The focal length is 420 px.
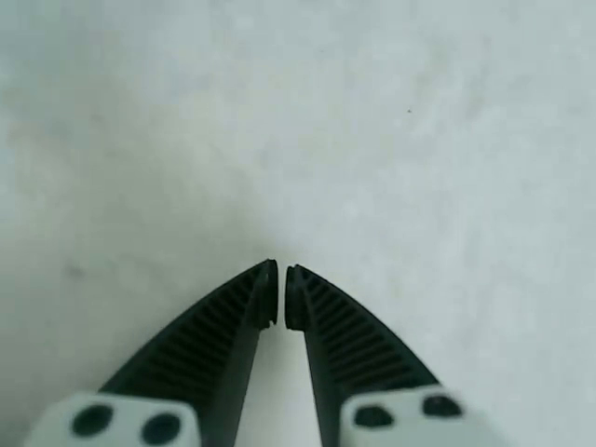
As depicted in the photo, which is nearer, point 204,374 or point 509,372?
point 204,374

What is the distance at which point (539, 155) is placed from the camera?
0.140 metres

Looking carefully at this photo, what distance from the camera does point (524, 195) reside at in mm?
139

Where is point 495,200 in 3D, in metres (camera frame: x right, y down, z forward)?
(0.066, -0.006, 0.139)

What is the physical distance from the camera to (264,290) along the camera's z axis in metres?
0.118

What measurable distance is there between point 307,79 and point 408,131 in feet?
0.126

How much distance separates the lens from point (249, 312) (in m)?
0.109

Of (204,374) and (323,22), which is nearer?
(204,374)

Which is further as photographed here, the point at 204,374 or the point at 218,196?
the point at 218,196

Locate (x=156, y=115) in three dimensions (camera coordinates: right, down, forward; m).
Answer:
(-0.046, -0.035, 0.144)

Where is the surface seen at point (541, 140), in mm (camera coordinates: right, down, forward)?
(82, -26, 141)

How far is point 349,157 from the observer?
14.2cm

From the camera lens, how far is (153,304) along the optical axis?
0.454 feet

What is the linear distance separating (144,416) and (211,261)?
0.070m

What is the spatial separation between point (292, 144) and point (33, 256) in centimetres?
9.3

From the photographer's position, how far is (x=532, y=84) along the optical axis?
0.143m

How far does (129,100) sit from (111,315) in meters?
0.072

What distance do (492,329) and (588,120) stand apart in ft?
0.251

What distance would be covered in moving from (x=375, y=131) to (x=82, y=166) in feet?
0.325

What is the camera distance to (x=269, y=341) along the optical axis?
0.447 ft

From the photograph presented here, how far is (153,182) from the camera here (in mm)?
142
